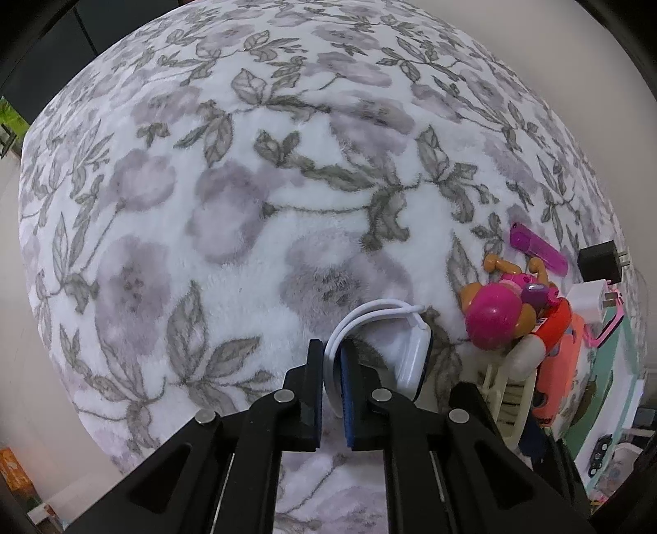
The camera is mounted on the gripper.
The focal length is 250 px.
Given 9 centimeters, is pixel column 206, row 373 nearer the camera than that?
No

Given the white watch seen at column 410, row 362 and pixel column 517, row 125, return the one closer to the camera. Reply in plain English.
Of pixel column 517, row 125 and the white watch seen at column 410, row 362, the one nearer the lens is the white watch seen at column 410, row 362.

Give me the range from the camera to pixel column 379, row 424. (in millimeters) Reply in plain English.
In camera coordinates, pixel column 379, row 424 has a depth of 65 millimeters.

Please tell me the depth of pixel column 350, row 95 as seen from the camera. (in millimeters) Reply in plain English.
From where the picture was taken, pixel column 350, row 95 is about 155 millimeters away.

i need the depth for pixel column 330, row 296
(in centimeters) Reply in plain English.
Seen from the camera, pixel column 330, row 296 lies at a depth of 13.2 centimeters.

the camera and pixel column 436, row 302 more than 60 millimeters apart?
Yes

